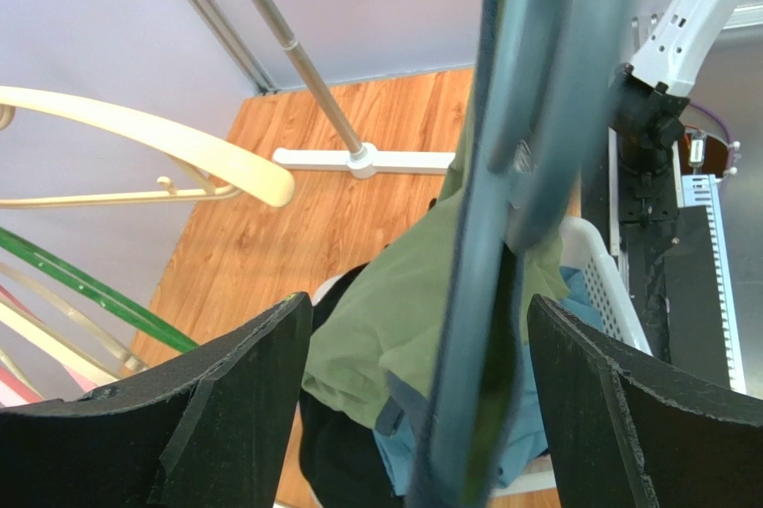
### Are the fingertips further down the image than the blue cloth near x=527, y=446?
no

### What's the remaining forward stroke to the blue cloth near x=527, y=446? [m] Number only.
0.060

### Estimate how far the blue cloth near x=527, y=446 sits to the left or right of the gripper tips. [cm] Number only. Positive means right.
+9.8

